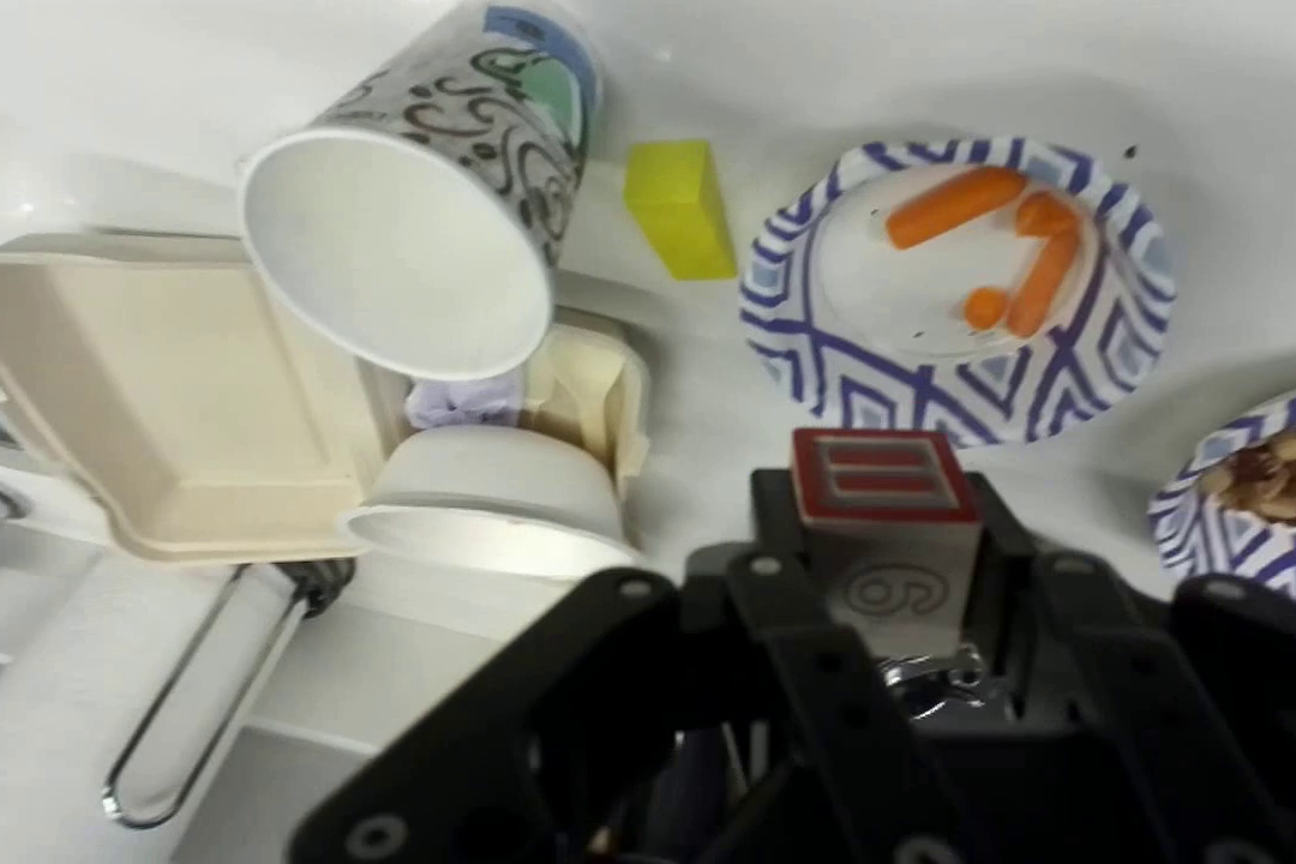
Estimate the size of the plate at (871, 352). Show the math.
Actual size: about 14.7 cm
Edges: (740, 299), (1175, 287)
Apparent size = sqrt((1175 - 740)^2 + (299 - 287)^2) = 435 px
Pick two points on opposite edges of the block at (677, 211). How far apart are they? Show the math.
Actual size: about 3.4 cm
Edges: (636, 221), (723, 202)
Apparent size = sqrt((723 - 636)^2 + (221 - 202)^2) = 89 px
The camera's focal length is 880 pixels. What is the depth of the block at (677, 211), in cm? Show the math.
Depth = focal length * actual size / apparent size = 880 * 3.4 / 89 = 33.6 cm
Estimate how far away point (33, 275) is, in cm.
39.6
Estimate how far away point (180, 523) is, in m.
0.53
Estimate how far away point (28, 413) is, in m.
0.42
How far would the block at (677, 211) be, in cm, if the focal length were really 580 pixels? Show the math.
Depth = focal length * actual size / apparent size = 580 * 3.4 / 89 = 22.2 cm
